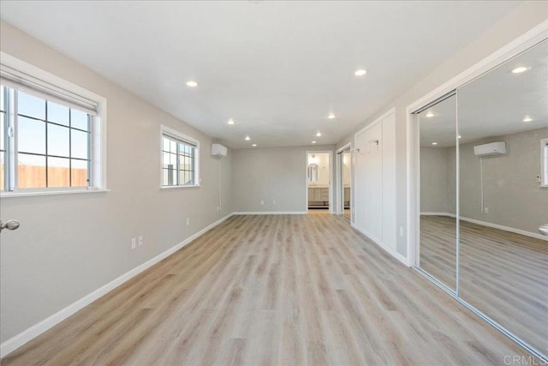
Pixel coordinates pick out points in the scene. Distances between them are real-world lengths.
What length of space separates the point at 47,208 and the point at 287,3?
237 cm

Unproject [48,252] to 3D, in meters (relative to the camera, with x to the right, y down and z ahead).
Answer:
(-1.81, 0.55, 1.84)

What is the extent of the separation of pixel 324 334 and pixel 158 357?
1149 mm

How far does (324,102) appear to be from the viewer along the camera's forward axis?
3.39 metres

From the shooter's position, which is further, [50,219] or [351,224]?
[351,224]

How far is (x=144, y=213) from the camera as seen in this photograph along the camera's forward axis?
10.2 feet

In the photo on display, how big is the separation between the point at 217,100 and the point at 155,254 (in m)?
2.36

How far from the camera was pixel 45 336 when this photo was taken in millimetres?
1733

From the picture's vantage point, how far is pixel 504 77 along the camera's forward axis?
5.87 ft

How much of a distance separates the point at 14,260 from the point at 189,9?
2.11 m

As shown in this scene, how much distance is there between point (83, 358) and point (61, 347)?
27cm

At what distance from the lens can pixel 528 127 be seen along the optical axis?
5.77 ft

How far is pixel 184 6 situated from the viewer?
58.9 inches

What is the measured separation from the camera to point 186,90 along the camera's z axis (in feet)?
9.38

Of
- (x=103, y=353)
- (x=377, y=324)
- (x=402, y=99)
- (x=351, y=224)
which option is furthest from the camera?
(x=351, y=224)

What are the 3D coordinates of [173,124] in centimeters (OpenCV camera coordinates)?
(-174, -101, 398)

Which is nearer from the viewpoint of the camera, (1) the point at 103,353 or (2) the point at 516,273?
(1) the point at 103,353

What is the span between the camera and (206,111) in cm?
371

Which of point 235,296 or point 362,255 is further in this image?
point 362,255

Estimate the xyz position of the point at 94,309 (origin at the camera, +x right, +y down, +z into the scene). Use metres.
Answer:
(-1.64, 1.15, 2.11)

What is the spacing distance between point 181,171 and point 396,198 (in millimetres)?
3776

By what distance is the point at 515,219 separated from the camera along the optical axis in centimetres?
195

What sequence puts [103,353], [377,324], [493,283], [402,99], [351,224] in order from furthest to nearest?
1. [351,224]
2. [402,99]
3. [493,283]
4. [377,324]
5. [103,353]
